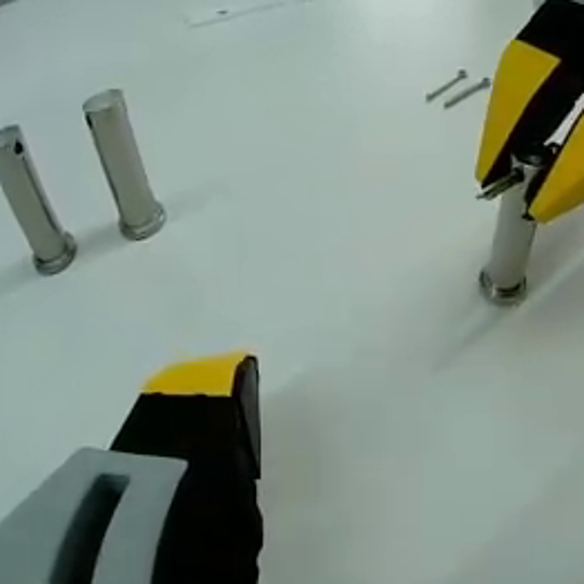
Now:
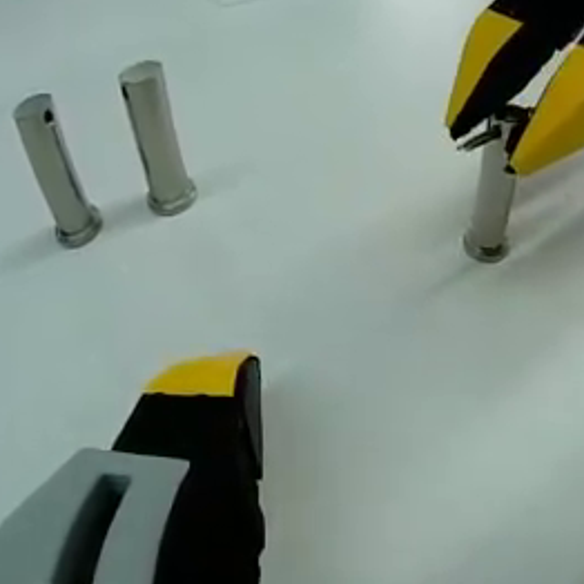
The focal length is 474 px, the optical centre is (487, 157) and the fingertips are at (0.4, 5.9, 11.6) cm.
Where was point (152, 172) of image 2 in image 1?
[121, 198]
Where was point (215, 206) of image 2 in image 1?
[186, 228]
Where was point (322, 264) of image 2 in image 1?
[297, 282]
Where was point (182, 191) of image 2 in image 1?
[151, 215]
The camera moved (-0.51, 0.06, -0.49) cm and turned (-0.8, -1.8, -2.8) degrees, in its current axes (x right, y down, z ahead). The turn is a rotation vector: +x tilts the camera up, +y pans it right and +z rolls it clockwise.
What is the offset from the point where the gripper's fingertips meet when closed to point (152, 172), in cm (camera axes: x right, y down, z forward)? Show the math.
Same point in image 1: (121, 198)
Lens distortion: too large to triangulate
Depth by eye: about 16.5 cm
Right of the camera: about -14.3 cm
Down from the camera: about 0.6 cm
From the fingertips = (right, down, depth) - fingertips = (-14.3, 0.6, 16.5) - (0.4, 5.9, 11.6) = (-14.7, -5.3, 4.9) cm
If I closed now, would that point be between the fingertips? no
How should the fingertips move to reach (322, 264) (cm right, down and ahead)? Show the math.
Same point in image 1: (297, 282)
Lens distortion: too large to triangulate
Depth by eye: about 17.1 cm
Right of the camera: about -6.3 cm
Down from the camera: about 4.1 cm
From the fingertips = (right, down, depth) - fingertips = (-6.3, 4.1, 17.1) - (0.4, 5.9, 11.6) = (-6.7, -1.8, 5.5) cm
If I closed now, would that point be between the fingertips? no
